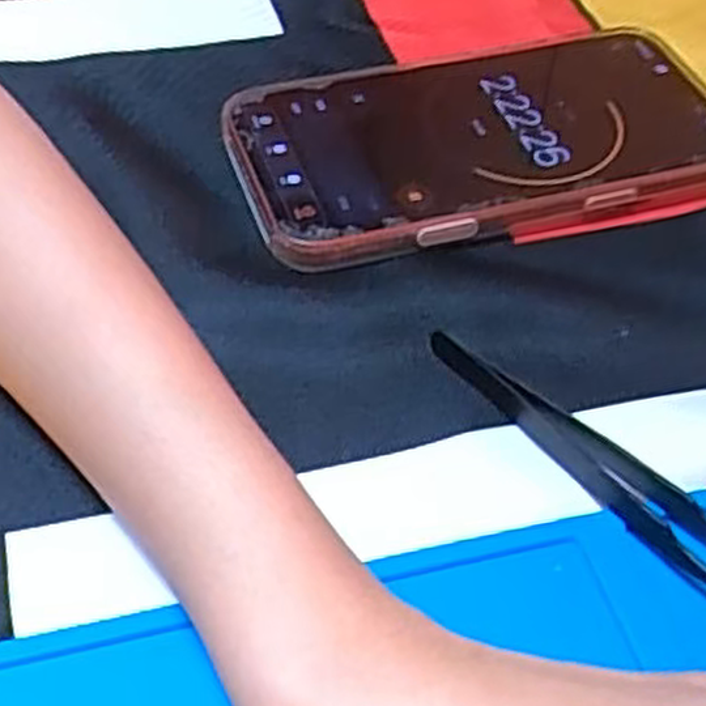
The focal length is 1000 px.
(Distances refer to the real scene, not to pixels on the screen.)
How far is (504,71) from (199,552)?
236 millimetres

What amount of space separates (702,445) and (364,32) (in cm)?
21.5

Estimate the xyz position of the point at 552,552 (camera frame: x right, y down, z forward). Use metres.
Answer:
(0.048, 0.048, 0.243)

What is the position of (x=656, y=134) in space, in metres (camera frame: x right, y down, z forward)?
(0.100, -0.072, 0.337)

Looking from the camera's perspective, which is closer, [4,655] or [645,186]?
[4,655]

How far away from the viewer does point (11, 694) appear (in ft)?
0.689

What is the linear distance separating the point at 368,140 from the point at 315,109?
2.4cm

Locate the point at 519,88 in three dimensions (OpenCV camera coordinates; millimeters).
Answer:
(58, -92, 351)

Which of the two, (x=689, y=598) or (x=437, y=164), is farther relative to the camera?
(x=437, y=164)

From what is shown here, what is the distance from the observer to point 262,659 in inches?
6.75

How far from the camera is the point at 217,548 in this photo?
0.182 meters

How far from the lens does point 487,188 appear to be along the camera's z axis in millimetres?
315

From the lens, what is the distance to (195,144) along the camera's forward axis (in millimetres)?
337

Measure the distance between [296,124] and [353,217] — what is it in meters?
0.052

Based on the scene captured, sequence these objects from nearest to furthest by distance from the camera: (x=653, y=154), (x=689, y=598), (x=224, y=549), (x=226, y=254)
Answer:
(x=224, y=549) < (x=689, y=598) < (x=226, y=254) < (x=653, y=154)

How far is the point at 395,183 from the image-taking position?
31.3 centimetres

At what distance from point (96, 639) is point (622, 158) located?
0.718 ft

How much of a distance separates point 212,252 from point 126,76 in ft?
0.350

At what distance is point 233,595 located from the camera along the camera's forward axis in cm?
17.8

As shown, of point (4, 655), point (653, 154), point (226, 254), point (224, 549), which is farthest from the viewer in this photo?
point (653, 154)

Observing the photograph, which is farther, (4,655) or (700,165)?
(700,165)

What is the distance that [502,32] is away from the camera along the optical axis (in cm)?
39.4

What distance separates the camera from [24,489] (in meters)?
0.243
